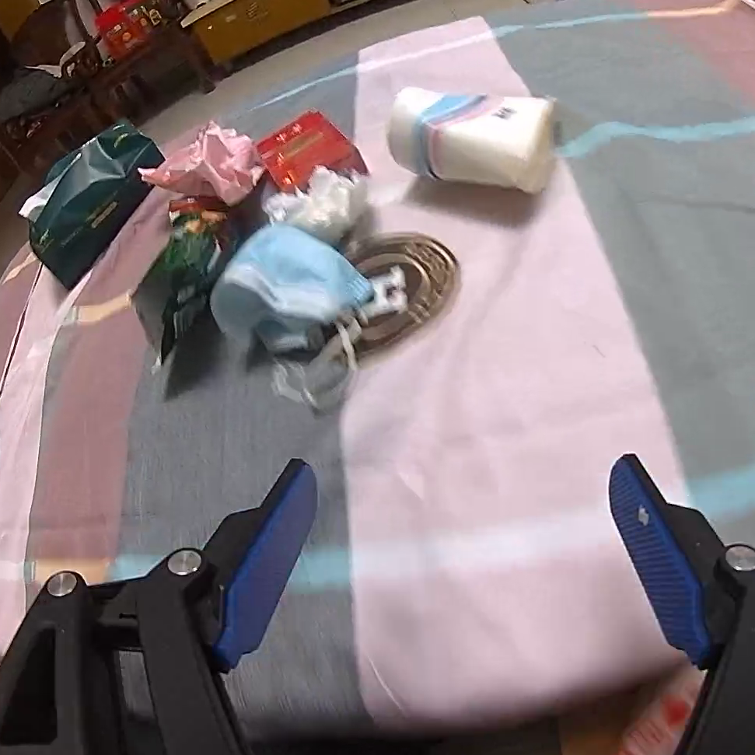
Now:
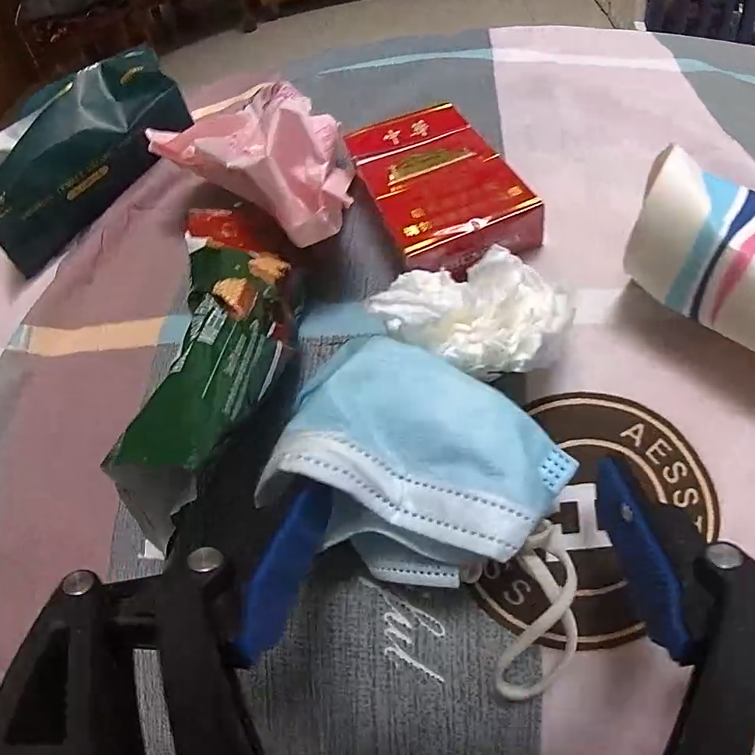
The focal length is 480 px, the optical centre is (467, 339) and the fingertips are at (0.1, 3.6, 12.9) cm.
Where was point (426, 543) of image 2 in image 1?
[292, 321]
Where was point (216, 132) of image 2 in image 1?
[179, 159]
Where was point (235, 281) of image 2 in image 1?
[194, 221]
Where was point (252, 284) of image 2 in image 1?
[203, 223]
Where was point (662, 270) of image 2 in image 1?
[407, 155]
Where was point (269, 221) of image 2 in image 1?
[214, 199]
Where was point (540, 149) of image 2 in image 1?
[381, 118]
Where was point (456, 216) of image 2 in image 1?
[311, 167]
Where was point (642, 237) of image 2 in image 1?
[393, 142]
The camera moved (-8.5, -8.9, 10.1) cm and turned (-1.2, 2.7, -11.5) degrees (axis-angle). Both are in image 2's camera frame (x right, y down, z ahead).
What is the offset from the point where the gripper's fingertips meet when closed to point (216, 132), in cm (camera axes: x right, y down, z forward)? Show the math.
In image 1: (179, 159)
Lens distortion: too large to triangulate
Depth: about 17.9 cm
Right of the camera: about -11.2 cm
Down from the camera: about -9.3 cm
From the fingertips = (right, down, depth) - fingertips = (-11.2, -9.3, 17.9) - (0.1, 3.6, 12.9) = (-11.3, -12.9, 5.0) cm
Would the fingertips close on that exact spot? no
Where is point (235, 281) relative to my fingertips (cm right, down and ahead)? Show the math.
In image 1: (194, 221)
Lens distortion: too large to triangulate
Depth: about 13.6 cm
Right of the camera: about -7.2 cm
Down from the camera: about -1.8 cm
From the fingertips = (right, down, depth) - fingertips = (-7.2, -1.8, 13.6) - (0.1, 3.6, 12.9) = (-7.3, -5.4, 0.7) cm
Would the fingertips close on that exact spot? no
